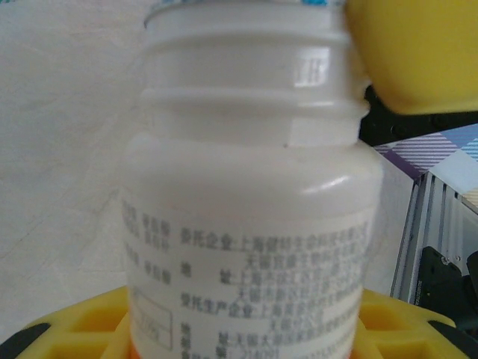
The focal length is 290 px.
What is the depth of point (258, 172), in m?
0.05
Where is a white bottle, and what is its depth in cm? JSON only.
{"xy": [251, 181], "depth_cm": 4.7}
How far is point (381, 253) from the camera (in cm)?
44.5
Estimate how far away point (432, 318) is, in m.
0.06
